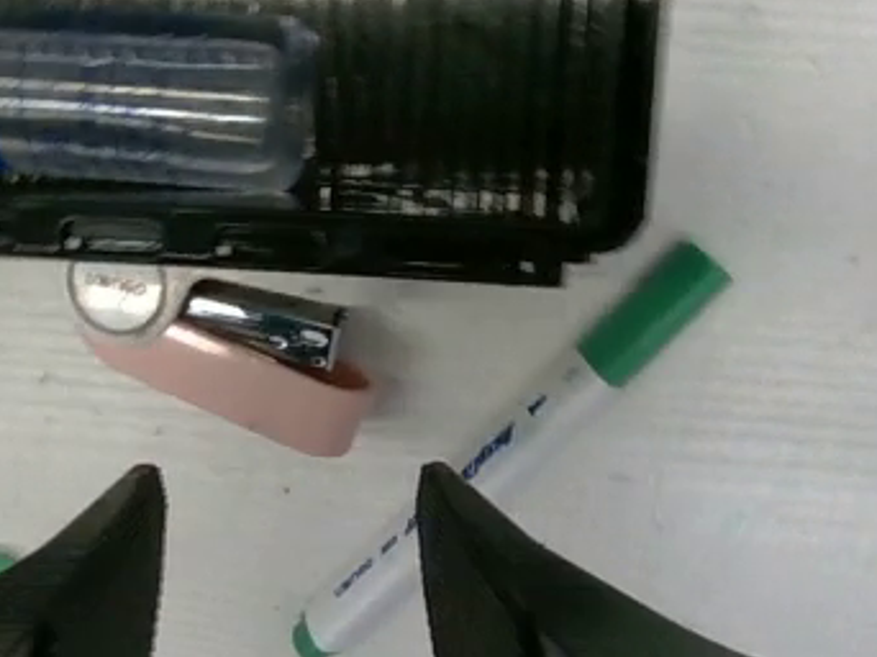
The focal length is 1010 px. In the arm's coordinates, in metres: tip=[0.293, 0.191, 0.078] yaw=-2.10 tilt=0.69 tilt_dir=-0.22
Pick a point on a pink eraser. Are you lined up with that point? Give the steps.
Pink eraser: pixel (232, 368)
Spot straight below the gripper: (361, 379)
Gap right in the image: about -0.023 m
Gap up in the image: about 0.002 m
Image right, in the arm's axes = (cos(yaw), sin(yaw)) = (cos(-2.10), sin(-2.10)) = (-0.505, -0.863)
Image up, in the arm's axes = (-sin(yaw), cos(yaw)) = (0.863, -0.505)
Move = gap right * image right + gap up * image up = -0.023 * (-0.505, -0.863) + 0.002 * (0.863, -0.505) = (0.013, 0.019) m
New position = tip + move = (0.293, 0.191) + (0.013, 0.019) = (0.306, 0.210) m
Length of the move = sqrt(0.013^2 + 0.019^2) = 0.023 m
Lined up (within 0.02 m)? 0.023 >= 0.02, so no
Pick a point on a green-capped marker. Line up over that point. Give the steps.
Green-capped marker: pixel (511, 450)
Spot straight below the gripper: (361, 379)
Gap right in the image: about 0.030 m
Gap up in the image: about -0.016 m
Image right, in the arm's axes = (cos(yaw), sin(yaw)) = (cos(-2.10), sin(-2.10)) = (-0.505, -0.863)
Image up, in the arm's axes = (-sin(yaw), cos(yaw)) = (0.863, -0.505)
Move = gap right * image right + gap up * image up = 0.030 * (-0.505, -0.863) + (-0.016) * (0.863, -0.505) = (-0.029, -0.018) m
New position = tip + move = (0.293, 0.191) + (-0.029, -0.018) = (0.264, 0.173) m
Length of the move = sqrt((-0.029)^2 + (-0.018)^2) = 0.034 m
Lined up before the move (within 0.02 m)? 0.034 >= 0.02, so no
